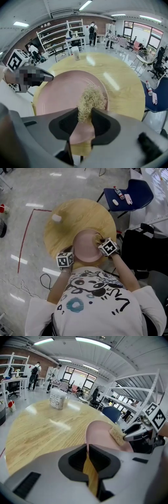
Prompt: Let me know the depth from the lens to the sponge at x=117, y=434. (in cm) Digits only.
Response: 19.1

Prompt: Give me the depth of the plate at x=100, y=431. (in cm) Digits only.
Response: 17.8

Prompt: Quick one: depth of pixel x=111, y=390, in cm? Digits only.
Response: 456.9

